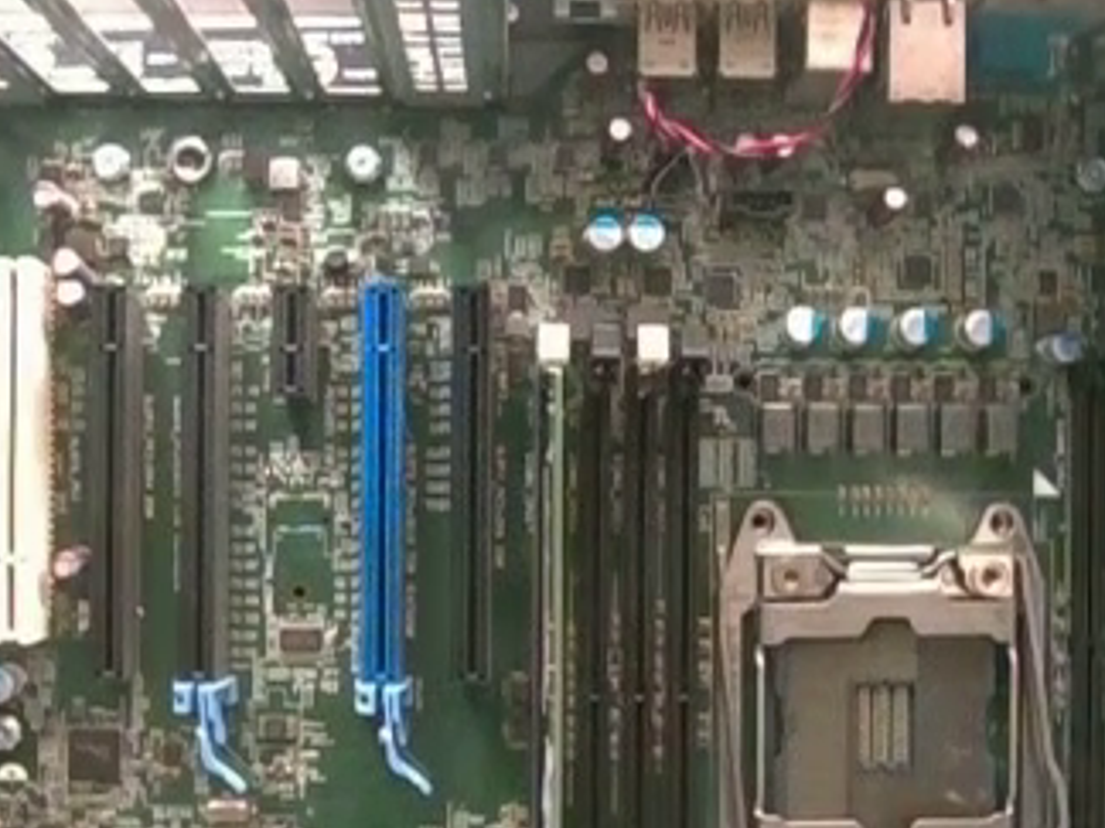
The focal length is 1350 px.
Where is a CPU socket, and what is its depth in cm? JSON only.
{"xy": [888, 768], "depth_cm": 31.1}
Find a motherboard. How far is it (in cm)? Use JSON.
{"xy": [578, 604], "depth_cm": 31.0}
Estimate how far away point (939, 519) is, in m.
0.31
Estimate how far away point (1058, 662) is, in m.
0.31
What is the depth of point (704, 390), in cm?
31.3
